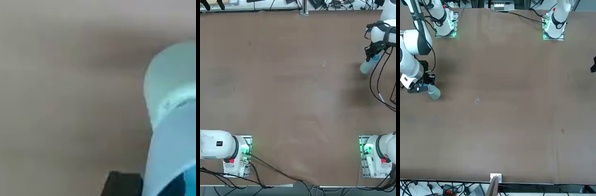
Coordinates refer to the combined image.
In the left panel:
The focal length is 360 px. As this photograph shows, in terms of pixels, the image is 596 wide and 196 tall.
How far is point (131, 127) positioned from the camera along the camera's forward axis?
0.299m

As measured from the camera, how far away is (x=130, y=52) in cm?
28.0

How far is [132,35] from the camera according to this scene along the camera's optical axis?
275 millimetres

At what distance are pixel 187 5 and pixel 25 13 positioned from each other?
122mm

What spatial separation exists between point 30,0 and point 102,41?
0.199 ft

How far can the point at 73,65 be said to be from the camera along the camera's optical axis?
0.290 metres

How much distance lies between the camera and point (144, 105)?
291mm

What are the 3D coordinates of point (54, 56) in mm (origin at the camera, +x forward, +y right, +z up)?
(290, -32, 32)

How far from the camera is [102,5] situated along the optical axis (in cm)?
27.2

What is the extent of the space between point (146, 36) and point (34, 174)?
5.96 inches

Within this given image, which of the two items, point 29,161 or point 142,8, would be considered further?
point 29,161

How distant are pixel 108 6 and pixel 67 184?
156 millimetres

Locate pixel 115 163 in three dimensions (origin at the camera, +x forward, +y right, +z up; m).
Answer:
(0.312, 0.016, -0.055)

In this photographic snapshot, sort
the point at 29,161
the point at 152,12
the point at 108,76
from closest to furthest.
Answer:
the point at 152,12 → the point at 108,76 → the point at 29,161

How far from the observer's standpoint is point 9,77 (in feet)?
0.990

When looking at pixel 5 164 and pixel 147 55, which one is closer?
pixel 147 55

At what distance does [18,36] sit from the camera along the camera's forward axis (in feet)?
0.951
